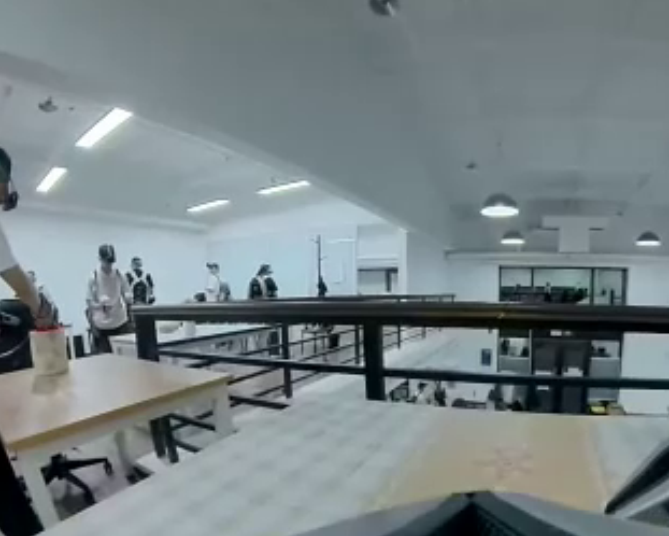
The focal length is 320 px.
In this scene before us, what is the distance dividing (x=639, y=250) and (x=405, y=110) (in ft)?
18.439

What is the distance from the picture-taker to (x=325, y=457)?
0.537 m

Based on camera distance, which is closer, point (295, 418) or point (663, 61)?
point (295, 418)

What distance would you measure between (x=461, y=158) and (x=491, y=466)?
5.117 metres

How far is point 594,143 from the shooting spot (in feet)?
11.771

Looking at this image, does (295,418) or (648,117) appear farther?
(648,117)

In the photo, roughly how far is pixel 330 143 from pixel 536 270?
5.245m

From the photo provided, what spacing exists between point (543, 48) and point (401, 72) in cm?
150.8

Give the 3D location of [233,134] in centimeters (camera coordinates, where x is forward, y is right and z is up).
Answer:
(254.2, -78.0, 98.4)

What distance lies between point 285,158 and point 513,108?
9.214ft

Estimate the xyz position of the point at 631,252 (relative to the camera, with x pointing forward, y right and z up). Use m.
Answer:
(4.967, 6.040, 0.624)

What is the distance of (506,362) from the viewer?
681.5 cm

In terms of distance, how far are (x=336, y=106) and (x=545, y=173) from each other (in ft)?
12.031

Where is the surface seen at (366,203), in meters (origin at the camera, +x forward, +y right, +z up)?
(4.144, 0.375, 0.804)

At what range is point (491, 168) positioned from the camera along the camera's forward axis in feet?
16.137

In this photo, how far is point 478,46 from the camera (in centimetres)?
285.9

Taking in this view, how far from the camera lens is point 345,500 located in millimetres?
400

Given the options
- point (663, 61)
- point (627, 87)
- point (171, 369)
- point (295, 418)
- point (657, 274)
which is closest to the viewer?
point (295, 418)

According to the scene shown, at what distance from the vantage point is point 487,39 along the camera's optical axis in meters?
2.755

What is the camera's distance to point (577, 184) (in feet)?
15.155

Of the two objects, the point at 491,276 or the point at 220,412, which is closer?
the point at 220,412

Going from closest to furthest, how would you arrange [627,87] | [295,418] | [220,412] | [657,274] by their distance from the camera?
[295,418] → [220,412] → [627,87] → [657,274]

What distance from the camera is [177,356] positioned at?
5.621 feet
